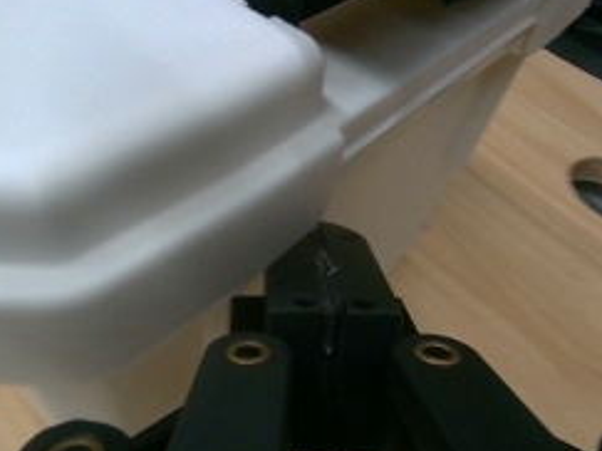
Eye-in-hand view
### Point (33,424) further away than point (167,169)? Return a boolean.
true

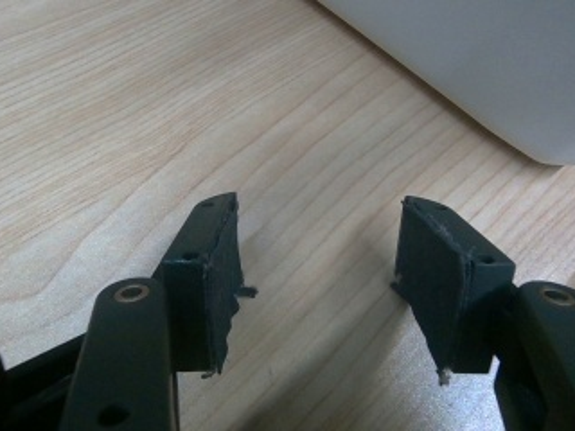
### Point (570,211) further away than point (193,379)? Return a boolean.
true

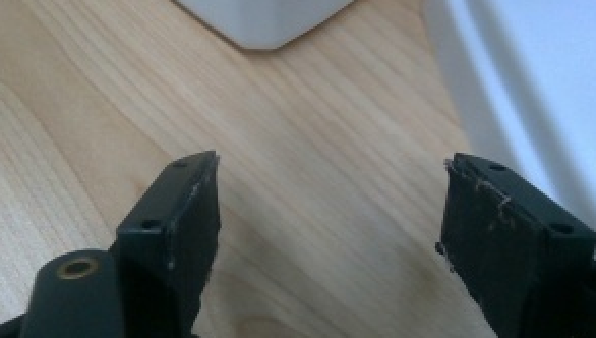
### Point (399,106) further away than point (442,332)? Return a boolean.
true

